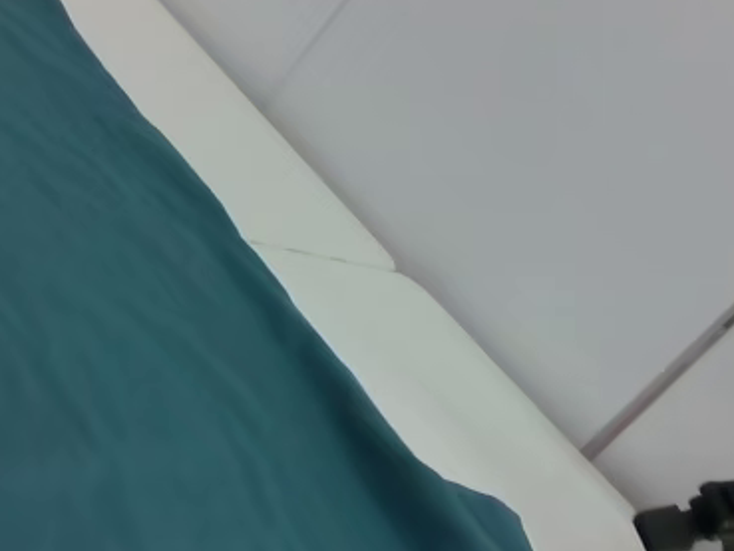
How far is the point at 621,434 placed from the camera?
821 mm

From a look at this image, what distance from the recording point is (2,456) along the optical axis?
36.2cm

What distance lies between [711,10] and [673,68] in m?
0.041

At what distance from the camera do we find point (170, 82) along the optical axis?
826mm

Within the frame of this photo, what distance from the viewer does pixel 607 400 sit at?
0.826m

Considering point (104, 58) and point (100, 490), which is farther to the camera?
point (104, 58)

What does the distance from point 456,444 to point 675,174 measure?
25.9cm

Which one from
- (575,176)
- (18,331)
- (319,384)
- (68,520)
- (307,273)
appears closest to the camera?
(68,520)

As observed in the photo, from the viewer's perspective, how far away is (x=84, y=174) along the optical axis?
22.97 inches

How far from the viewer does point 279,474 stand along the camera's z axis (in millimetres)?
481

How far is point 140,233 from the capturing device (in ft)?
1.878

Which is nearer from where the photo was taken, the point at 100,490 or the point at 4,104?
the point at 100,490

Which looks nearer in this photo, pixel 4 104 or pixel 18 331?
pixel 18 331

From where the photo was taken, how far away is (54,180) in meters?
0.555

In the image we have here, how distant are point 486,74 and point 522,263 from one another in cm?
13.5

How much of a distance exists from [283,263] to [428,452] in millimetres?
148

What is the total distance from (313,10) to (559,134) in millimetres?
220

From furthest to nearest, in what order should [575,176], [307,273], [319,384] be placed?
1. [575,176]
2. [307,273]
3. [319,384]

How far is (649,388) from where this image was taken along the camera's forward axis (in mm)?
813

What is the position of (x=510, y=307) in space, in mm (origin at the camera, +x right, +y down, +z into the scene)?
(100, 22, 857)

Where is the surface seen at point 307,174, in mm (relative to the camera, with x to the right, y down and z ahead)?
(-44, -76, 903)

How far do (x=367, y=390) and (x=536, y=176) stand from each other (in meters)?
0.276

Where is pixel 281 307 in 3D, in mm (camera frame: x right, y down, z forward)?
(-43, 16, 607)
